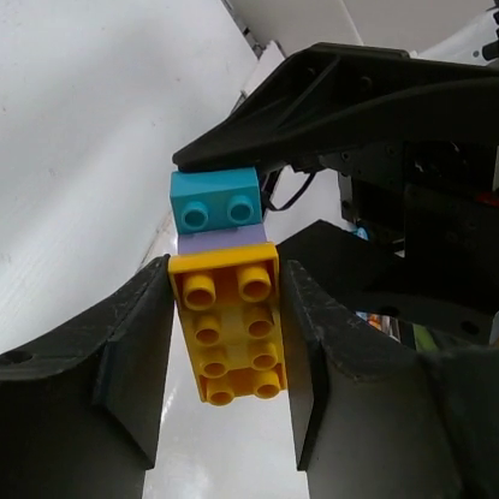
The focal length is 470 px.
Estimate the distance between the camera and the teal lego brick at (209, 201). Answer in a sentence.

The camera sees the teal lego brick at (209, 201) at a depth of 15.7 centimetres.

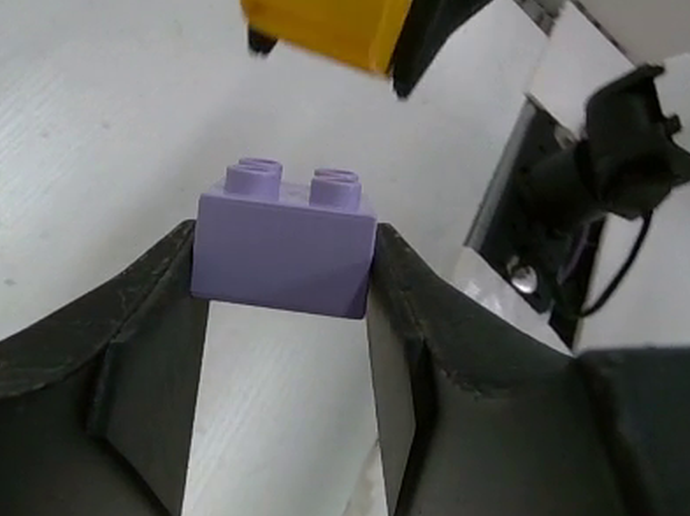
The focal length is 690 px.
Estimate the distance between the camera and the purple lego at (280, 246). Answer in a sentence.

The camera sees the purple lego at (280, 246) at a depth of 12.0 centimetres.

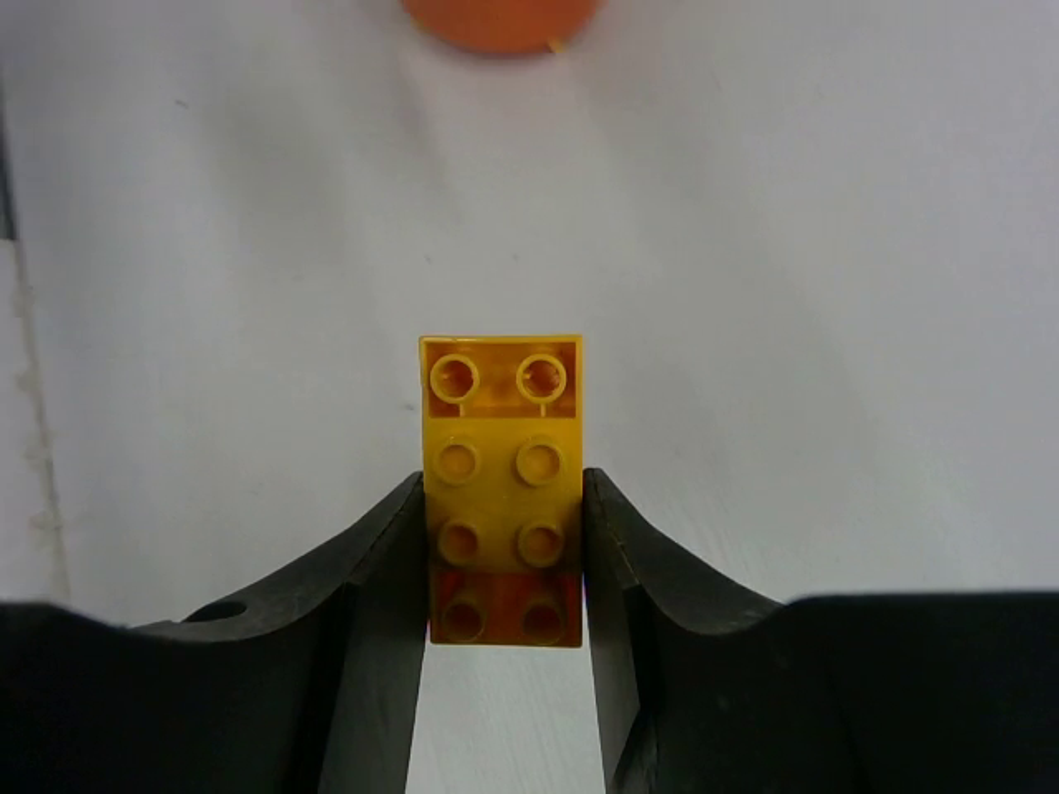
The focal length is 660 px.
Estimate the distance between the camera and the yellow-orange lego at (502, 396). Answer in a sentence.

The camera sees the yellow-orange lego at (502, 396) at a depth of 13.0 centimetres.

